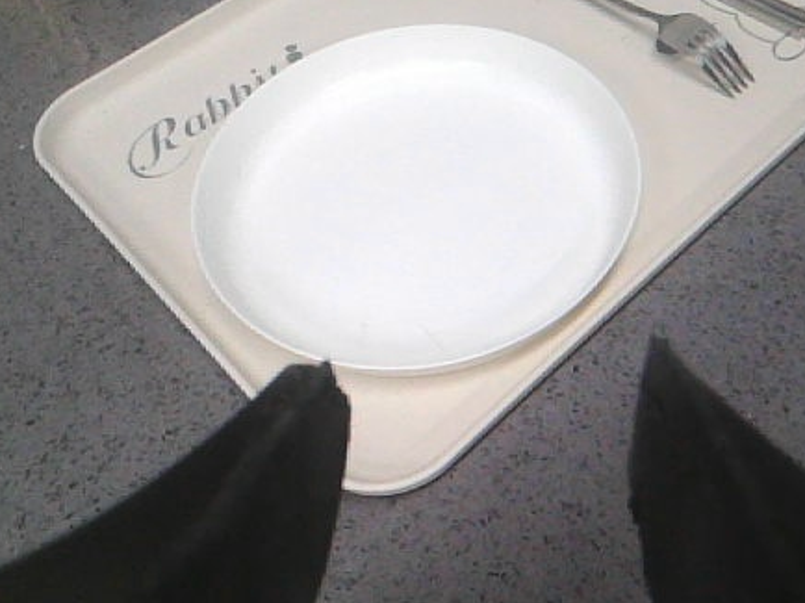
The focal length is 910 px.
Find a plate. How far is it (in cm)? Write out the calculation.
Location: (420, 195)
Edge pixels: (193, 198), (638, 198)
Size in pixels = 638 − 193 = 445 px
Actual size ≈ 18.1 cm
Depth = focal length × actual size / size in pixels = 910 × 18.1 / 445 = 37.0 cm
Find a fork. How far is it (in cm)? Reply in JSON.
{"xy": [687, 38], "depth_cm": 43.7}
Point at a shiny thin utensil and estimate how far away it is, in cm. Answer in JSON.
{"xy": [750, 0], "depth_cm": 45.5}
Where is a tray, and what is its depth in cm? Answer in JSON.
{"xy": [123, 140], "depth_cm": 42.6}
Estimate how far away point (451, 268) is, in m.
0.363
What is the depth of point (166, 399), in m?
0.342
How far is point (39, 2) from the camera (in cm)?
50.0
